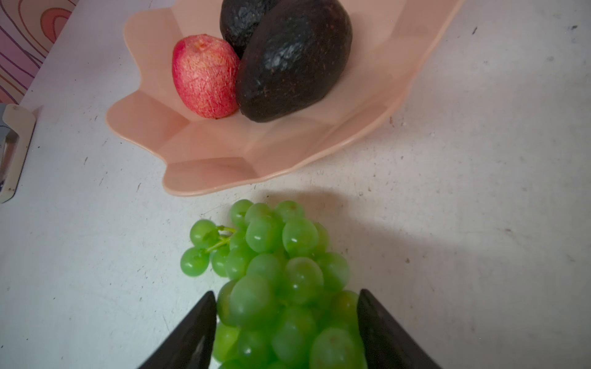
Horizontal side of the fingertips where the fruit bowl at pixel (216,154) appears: left
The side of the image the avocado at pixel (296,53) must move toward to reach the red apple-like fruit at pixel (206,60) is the left.
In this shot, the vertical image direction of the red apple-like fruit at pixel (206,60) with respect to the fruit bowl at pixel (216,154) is up.
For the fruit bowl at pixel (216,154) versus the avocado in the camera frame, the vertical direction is down.
